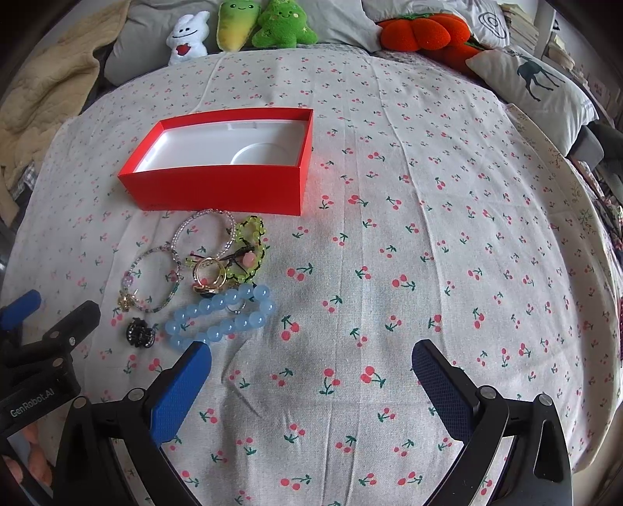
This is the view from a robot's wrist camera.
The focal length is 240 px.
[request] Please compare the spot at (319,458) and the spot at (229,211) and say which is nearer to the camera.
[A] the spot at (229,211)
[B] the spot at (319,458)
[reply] B
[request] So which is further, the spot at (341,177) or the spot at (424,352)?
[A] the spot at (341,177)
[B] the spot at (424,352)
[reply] A
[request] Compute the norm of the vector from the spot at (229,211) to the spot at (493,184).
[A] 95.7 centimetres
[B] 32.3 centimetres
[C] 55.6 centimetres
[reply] B
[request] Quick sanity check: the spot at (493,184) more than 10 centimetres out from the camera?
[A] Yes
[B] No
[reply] A
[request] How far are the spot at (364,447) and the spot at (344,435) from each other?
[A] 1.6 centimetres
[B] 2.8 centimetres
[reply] A
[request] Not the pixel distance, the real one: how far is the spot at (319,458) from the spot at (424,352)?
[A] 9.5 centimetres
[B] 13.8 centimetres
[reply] A
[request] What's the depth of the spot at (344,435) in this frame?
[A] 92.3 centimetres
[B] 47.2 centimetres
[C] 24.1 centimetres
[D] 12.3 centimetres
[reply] D
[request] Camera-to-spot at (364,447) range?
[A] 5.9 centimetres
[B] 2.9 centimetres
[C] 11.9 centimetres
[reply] C
